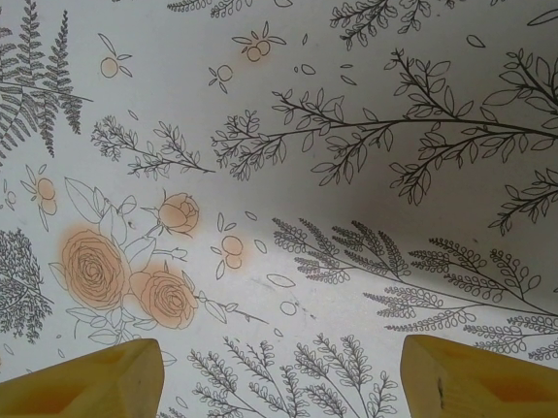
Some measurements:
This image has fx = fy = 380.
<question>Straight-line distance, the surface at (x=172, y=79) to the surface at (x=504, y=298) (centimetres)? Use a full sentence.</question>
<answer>Going straight from the surface at (x=172, y=79) to the surface at (x=504, y=298) covers 13.9 cm.</answer>
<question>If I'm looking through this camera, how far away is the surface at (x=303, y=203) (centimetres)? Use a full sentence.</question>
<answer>In this image, the depth of the surface at (x=303, y=203) is roughly 13.6 cm.</answer>
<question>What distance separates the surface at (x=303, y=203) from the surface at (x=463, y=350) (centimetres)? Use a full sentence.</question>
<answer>A straight line from the surface at (x=303, y=203) to the surface at (x=463, y=350) would be 7.1 cm long.</answer>
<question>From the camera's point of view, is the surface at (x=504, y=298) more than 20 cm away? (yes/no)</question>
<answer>No</answer>
